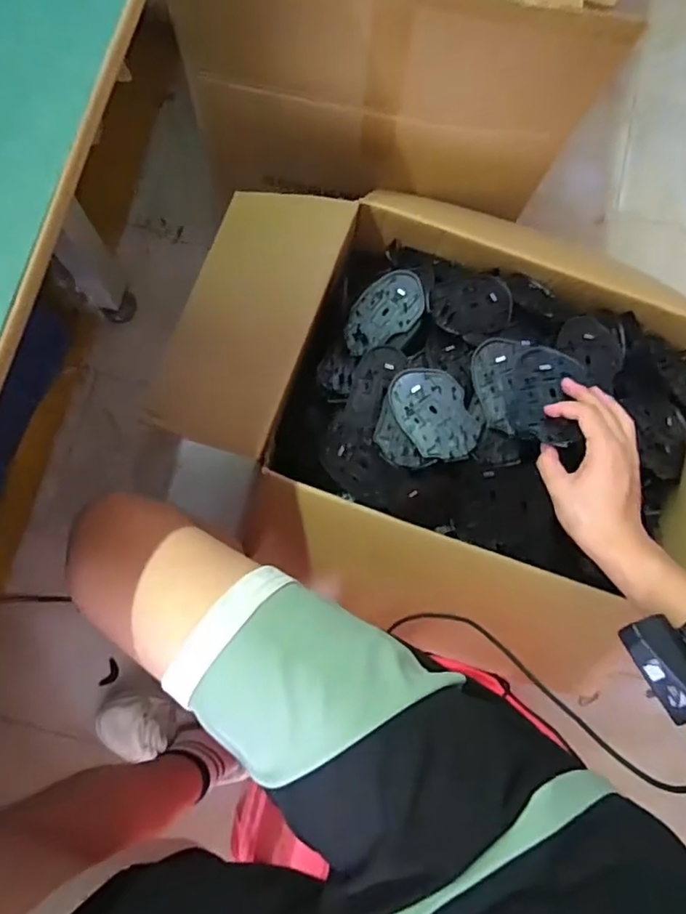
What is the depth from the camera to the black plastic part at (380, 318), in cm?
69.3
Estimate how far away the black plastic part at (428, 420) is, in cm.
61.6
